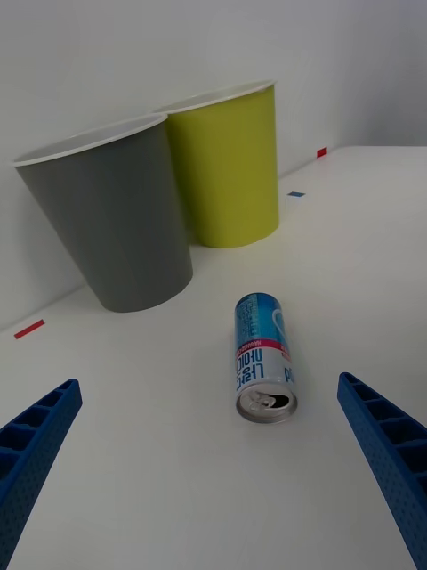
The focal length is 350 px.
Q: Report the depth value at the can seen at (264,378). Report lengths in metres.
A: The can seen at (264,378) sits about 0.281 metres away.
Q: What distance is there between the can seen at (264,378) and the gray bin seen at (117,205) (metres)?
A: Somewhere around 0.264 metres.
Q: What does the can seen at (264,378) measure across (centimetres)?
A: Close to 4.9 centimetres.
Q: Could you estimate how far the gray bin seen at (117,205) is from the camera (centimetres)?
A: Roughly 41.1 centimetres from the viewpoint.
